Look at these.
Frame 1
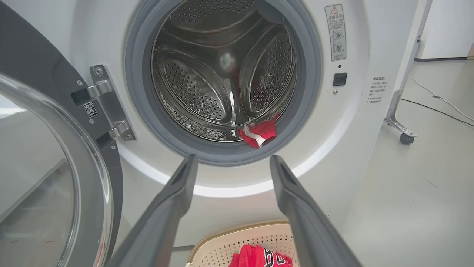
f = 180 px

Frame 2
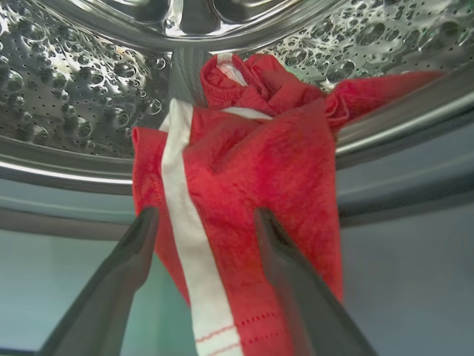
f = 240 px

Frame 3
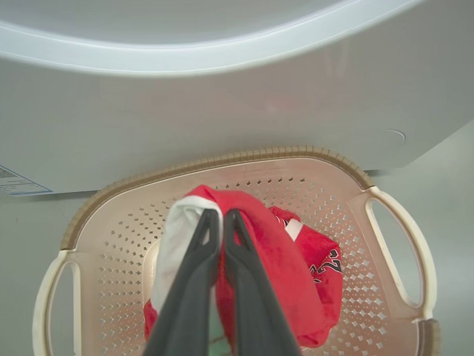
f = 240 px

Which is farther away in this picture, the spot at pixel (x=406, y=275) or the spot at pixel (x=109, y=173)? spot at pixel (x=406, y=275)
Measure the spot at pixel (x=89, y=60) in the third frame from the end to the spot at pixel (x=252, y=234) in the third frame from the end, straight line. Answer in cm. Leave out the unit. 45.4
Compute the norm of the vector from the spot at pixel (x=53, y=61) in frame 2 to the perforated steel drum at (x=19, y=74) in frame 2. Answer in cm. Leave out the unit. 3.5
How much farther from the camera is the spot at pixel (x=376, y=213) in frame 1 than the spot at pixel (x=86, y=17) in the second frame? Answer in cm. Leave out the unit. 34.3
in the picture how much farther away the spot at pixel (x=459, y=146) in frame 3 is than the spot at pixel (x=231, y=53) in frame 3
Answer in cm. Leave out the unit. 26.8
